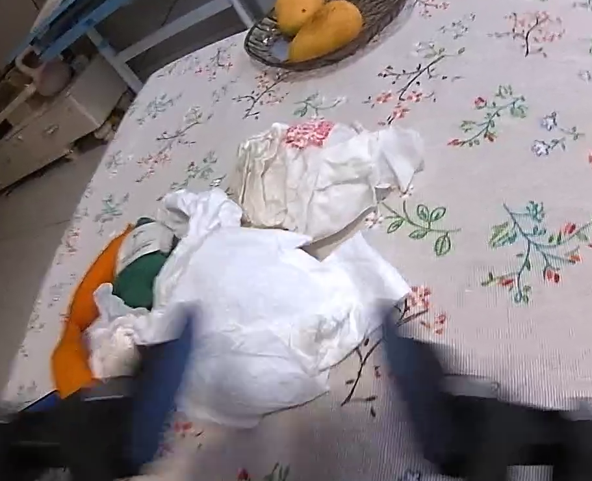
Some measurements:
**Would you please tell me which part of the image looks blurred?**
The dark parts along the bottom.

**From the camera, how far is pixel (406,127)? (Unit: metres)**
About 0.205 metres.

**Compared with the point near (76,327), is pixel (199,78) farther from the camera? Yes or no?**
Yes.

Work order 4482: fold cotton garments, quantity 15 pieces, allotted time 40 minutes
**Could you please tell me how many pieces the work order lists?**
The work order lists 15 pieces.

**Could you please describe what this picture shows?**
Crumpled white, orange and green cloth items lie on a table with a floral tablecloth, near a basket of yellow fruit, with blurry dark gripper parts at the bottom edge.

